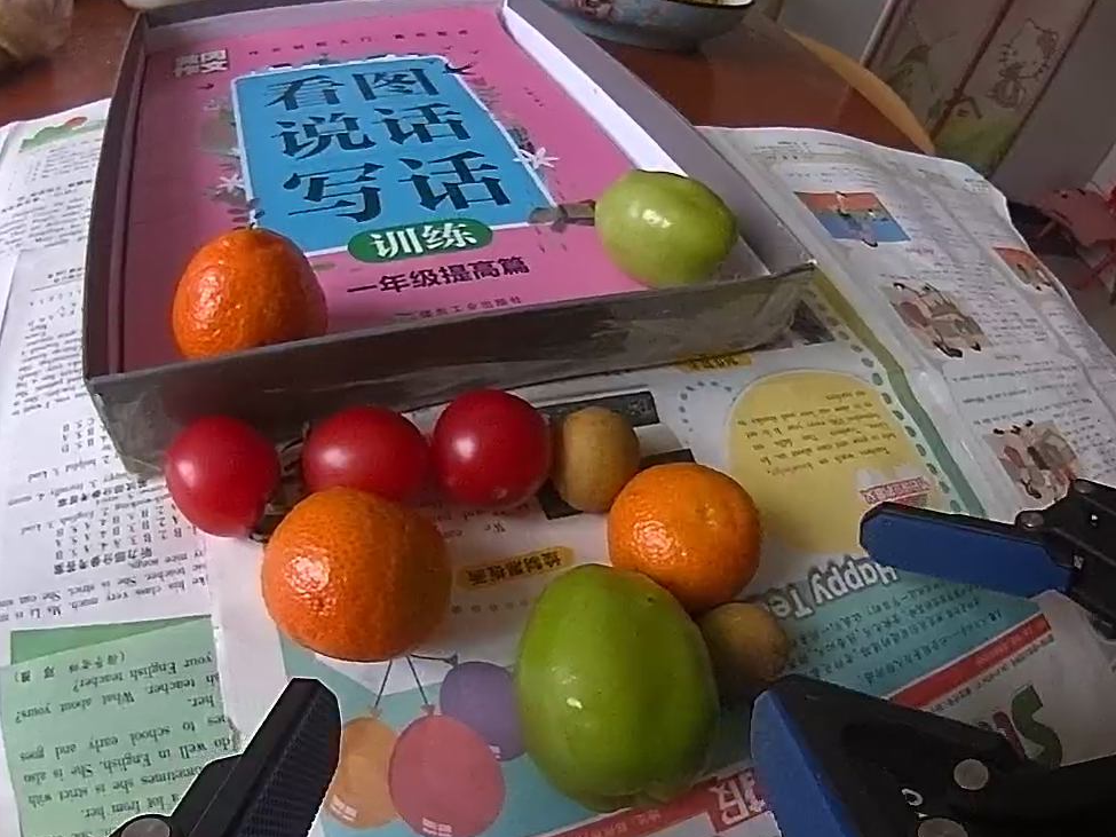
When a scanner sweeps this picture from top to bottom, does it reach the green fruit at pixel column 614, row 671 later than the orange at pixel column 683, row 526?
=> yes
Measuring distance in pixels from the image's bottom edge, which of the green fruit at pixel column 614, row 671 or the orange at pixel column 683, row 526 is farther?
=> the orange
